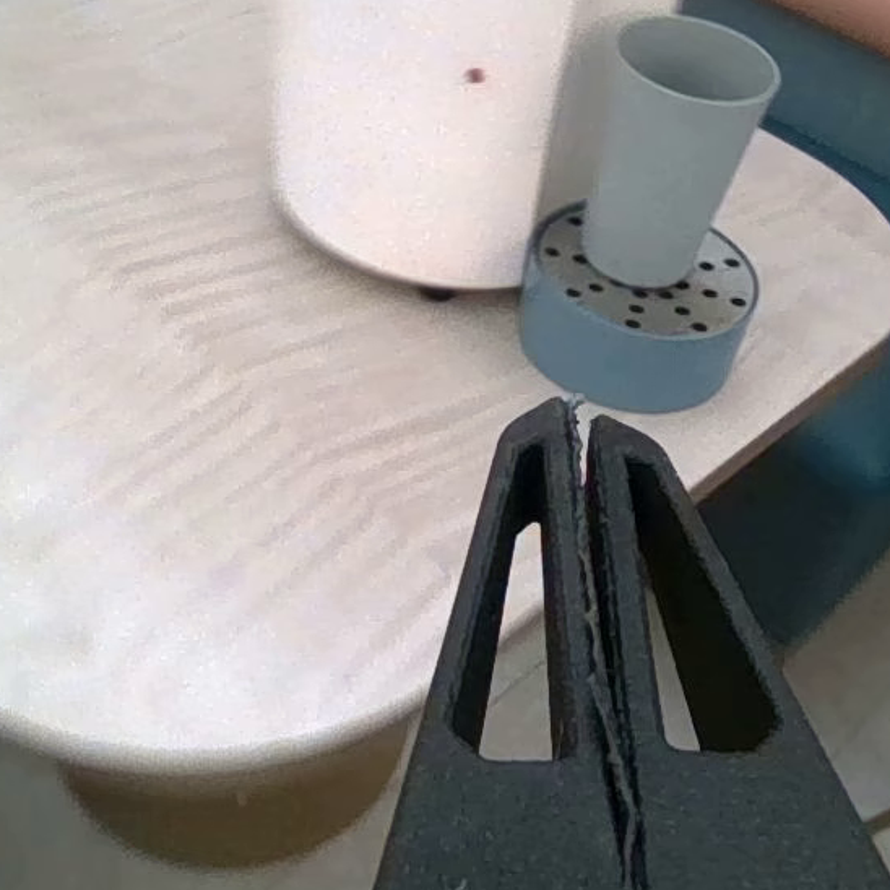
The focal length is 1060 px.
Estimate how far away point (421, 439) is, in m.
0.536
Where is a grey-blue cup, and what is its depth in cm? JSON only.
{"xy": [692, 78], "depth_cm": 52.8}
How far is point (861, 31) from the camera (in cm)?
129.8
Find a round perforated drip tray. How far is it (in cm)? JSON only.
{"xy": [627, 343], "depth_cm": 53.4}
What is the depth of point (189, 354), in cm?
55.9
